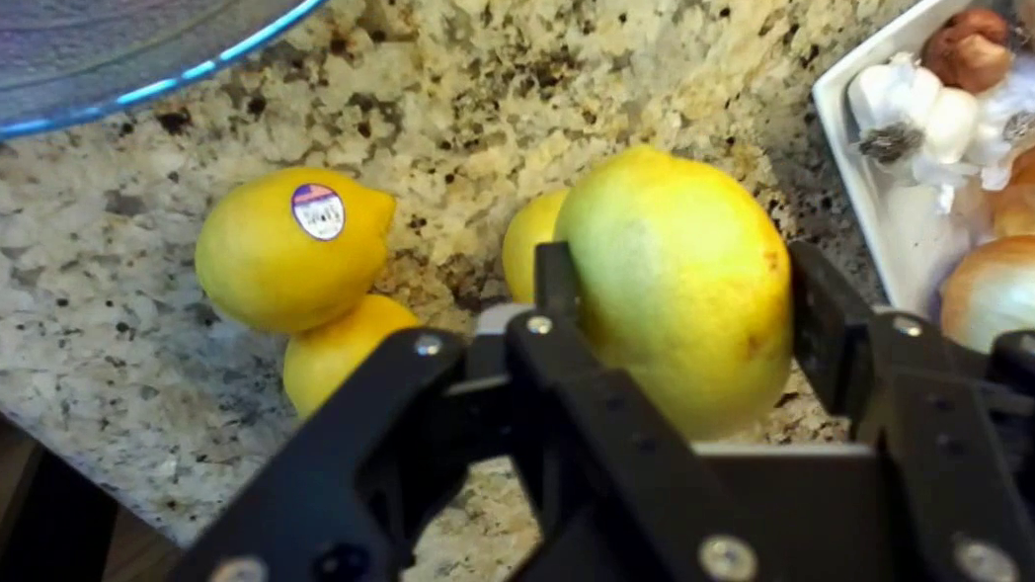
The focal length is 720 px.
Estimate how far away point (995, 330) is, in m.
0.374
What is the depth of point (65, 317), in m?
0.276
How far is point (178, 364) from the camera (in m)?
0.298
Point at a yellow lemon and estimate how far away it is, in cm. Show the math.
Location: (677, 316)
Edge pixels: (594, 169), (773, 407)
Size in the image = sqrt((773 - 594)**2 + (407 - 169)**2) = 298 px
Actual size ~ 6.8 cm
Depth = focal length * actual size / size in the image = 720 * 6.8 / 298 = 16.4 cm
